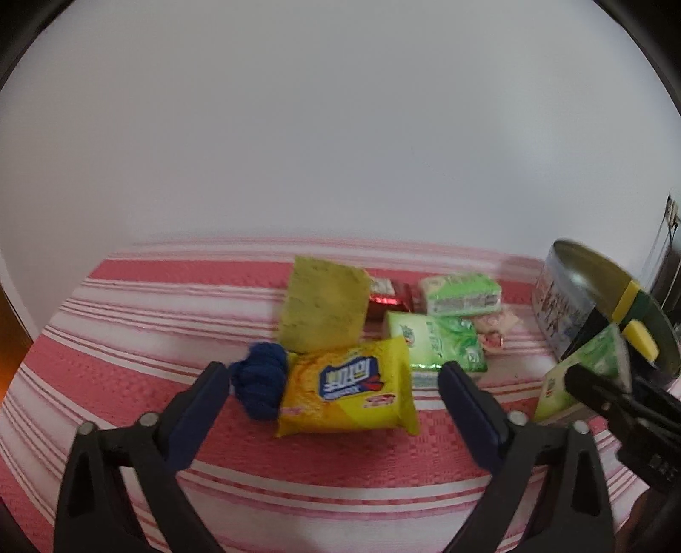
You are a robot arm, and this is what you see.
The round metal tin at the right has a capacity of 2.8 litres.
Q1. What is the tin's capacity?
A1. The tin's capacity is 2.8 litres.

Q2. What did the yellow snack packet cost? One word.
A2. Unknown

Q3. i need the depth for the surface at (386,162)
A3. 0.289m

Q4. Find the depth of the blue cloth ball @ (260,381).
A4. 0.152m

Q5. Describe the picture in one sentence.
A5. A black gripper faces a group of small packets and other items on a striped tablecloth.

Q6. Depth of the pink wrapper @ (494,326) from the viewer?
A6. 0.199m

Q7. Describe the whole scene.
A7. A table with a red and white striped cloth stands against a plain pale wall. Several small items, including a shiny yellow packet, green packages and a dark blue knotted ball, are grouped in the middle. A round metal tin sits at the right, and black gripper fingers reach in from the bottom.

